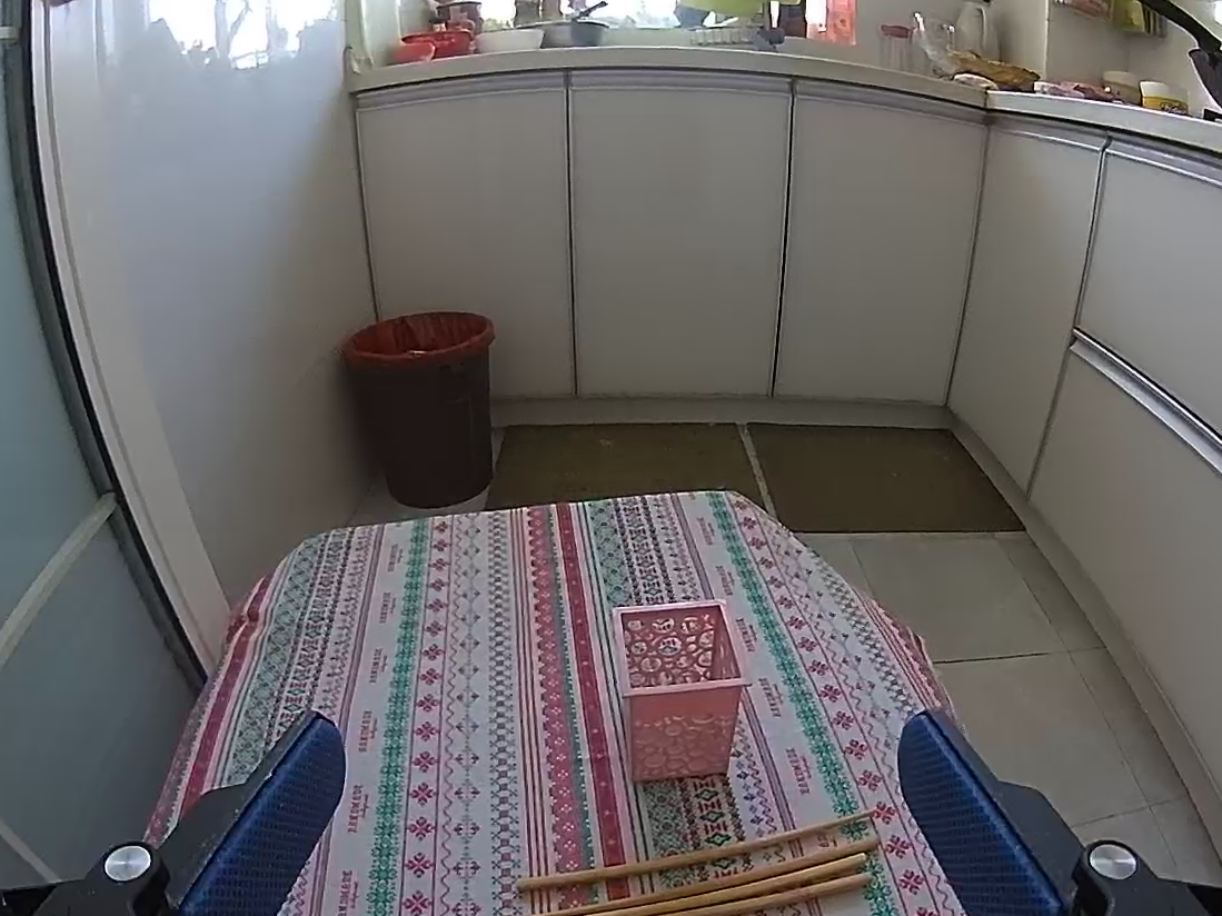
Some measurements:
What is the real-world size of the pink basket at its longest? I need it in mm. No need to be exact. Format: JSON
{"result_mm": 118}
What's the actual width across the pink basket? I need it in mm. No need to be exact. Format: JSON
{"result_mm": 71}
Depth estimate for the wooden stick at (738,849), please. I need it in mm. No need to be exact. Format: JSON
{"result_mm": 397}
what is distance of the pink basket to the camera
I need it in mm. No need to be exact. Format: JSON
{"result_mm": 460}
